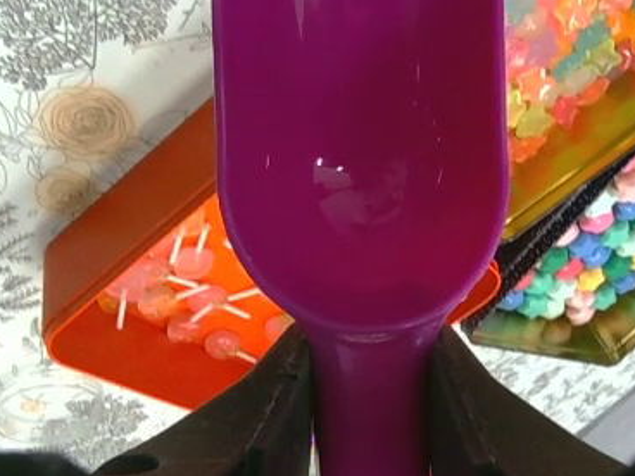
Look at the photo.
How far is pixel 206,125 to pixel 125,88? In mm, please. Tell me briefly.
Approximately 38 mm.

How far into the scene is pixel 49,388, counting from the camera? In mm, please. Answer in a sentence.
The depth is 438 mm.

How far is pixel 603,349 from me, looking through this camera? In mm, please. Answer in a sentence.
I'd estimate 510 mm.

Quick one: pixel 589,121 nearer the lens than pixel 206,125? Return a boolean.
false

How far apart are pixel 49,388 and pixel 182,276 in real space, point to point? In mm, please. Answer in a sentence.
My estimate is 127 mm.

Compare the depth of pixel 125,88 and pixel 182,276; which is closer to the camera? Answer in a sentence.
It's pixel 125,88.

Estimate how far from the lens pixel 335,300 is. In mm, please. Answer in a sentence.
It's 125 mm away.

